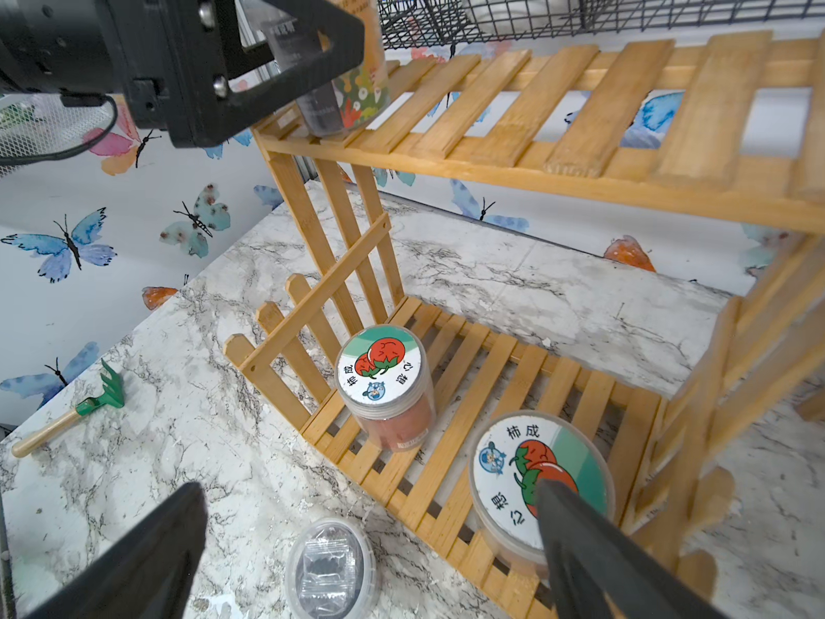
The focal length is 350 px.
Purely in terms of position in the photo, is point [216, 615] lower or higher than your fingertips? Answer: lower
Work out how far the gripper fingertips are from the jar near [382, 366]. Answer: 207mm
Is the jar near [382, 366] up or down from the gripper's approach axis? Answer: down
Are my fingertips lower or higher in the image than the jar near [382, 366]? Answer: lower
